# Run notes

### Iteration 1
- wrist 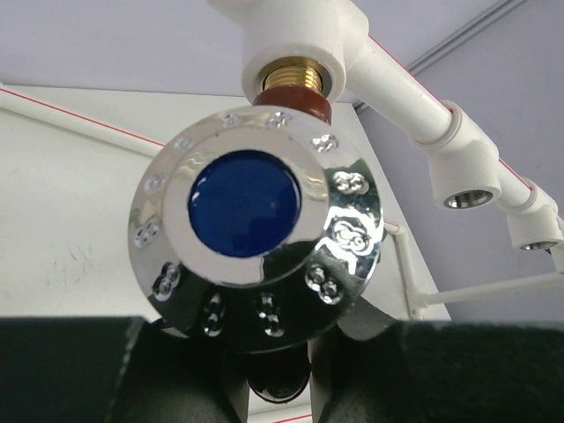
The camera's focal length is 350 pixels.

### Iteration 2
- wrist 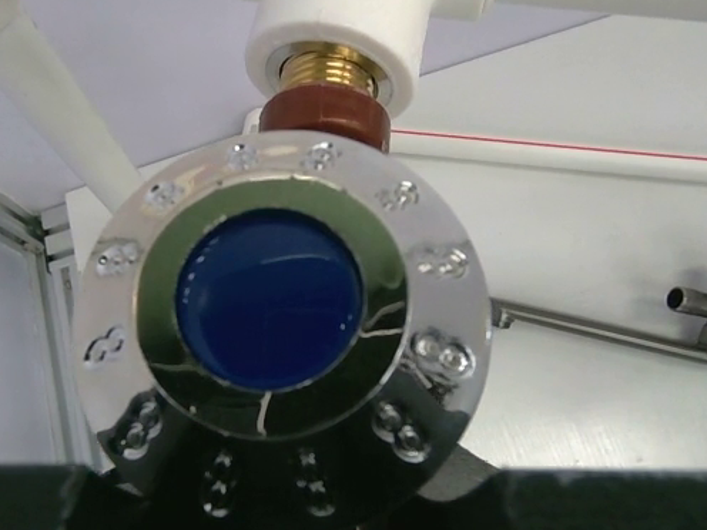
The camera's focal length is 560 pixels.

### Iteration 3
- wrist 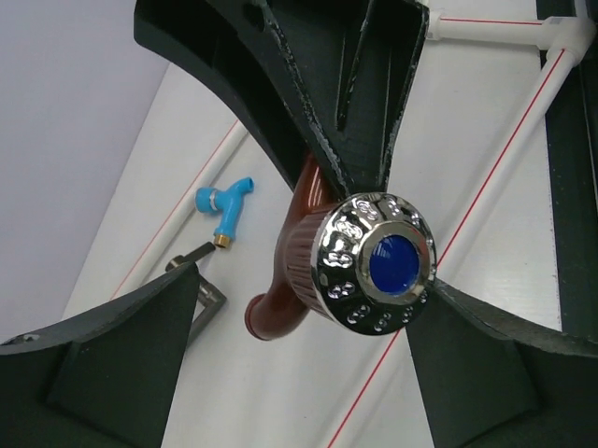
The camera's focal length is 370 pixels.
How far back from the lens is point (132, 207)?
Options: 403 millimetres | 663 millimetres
663 millimetres
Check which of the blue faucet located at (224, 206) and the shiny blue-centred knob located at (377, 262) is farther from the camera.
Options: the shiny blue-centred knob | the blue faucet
the blue faucet
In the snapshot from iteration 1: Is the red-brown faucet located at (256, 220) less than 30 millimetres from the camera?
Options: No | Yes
No
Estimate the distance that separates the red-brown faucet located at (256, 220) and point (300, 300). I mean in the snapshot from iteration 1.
19 millimetres.
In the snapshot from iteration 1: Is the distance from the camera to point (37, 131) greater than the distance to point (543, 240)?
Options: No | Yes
Yes
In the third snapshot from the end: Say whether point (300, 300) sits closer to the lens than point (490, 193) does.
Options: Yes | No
Yes
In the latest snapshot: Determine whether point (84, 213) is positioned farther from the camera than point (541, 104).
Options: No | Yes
Yes
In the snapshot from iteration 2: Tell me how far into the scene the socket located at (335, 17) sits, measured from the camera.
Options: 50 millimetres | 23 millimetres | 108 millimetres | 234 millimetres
108 millimetres
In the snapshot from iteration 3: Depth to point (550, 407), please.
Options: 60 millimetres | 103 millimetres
60 millimetres
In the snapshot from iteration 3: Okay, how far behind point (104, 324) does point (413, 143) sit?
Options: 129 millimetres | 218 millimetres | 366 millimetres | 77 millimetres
366 millimetres
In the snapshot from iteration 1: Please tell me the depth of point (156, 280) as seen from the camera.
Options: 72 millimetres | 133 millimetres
72 millimetres
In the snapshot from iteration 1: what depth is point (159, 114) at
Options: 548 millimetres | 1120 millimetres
548 millimetres
